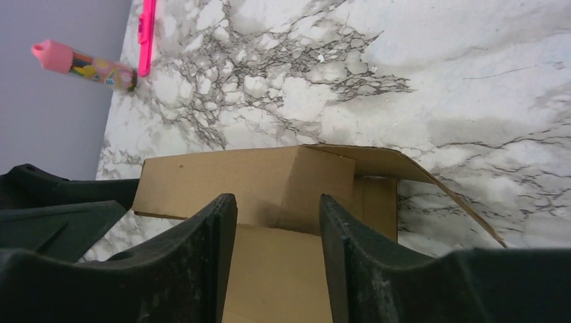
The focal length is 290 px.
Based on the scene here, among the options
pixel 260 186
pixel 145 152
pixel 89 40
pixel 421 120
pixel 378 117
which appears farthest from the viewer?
pixel 89 40

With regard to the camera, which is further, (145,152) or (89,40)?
(89,40)

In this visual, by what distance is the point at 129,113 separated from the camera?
50.0 centimetres

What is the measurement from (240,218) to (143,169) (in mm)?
145

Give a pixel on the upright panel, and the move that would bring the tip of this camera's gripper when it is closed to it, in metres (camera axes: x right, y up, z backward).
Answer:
(229, 182), offset (-0.031, 0.007, -0.035)

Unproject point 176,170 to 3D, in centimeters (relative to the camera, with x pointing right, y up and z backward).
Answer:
(-8.8, -0.6, -23.1)

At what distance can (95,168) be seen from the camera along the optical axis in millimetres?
604

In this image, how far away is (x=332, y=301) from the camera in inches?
4.04

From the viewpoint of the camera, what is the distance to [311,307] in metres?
0.249

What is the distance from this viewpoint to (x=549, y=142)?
6.54 inches

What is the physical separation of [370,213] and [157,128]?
1.150ft

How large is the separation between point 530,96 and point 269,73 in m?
0.219

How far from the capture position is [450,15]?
205 mm

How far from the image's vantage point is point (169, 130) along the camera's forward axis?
1.364ft

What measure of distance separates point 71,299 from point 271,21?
321mm

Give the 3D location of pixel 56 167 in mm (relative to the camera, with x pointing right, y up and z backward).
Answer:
(-442, -9, -554)

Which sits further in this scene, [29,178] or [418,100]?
[29,178]

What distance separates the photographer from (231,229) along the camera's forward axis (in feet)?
0.438
